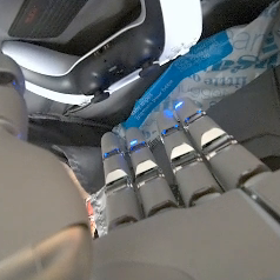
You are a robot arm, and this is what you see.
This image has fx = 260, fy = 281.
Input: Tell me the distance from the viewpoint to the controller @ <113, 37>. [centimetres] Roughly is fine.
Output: 20 centimetres
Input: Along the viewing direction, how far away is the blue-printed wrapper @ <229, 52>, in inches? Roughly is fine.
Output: 10 inches
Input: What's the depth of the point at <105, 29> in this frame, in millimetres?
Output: 237 millimetres
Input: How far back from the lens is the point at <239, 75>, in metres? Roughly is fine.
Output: 0.26 metres
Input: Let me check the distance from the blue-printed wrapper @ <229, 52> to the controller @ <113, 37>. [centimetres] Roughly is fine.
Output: 11 centimetres
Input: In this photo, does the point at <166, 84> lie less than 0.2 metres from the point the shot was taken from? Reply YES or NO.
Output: NO
